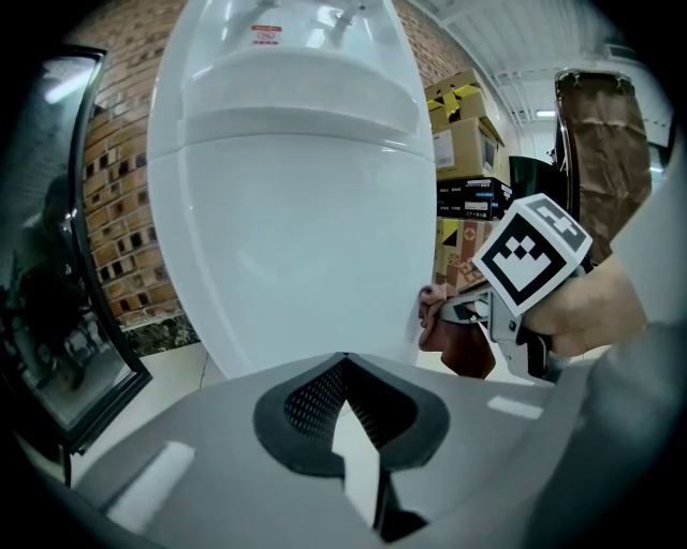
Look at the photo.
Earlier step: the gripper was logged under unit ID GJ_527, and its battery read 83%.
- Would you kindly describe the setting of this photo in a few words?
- An indoor room with stacked boxes
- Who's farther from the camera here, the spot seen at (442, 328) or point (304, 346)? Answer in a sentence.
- Of the spot seen at (442, 328) and point (304, 346), the one farther from the camera is the spot seen at (442, 328).
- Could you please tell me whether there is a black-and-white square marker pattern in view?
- Yes, there is a black-and-white square marker pattern in view.
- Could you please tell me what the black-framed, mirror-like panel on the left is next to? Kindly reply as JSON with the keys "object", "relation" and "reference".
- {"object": "black-framed panel", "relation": "next to", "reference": "brick wall"}
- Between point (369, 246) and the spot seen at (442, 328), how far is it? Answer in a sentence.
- As the crow flies, the spot seen at (442, 328) to point (369, 246) is 16.6 cm.
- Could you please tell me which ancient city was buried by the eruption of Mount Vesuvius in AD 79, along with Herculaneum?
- Pompeii was buried by the eruption of Mount Vesuvius in AD 79.
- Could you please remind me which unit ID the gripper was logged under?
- Unit ID GJ_527
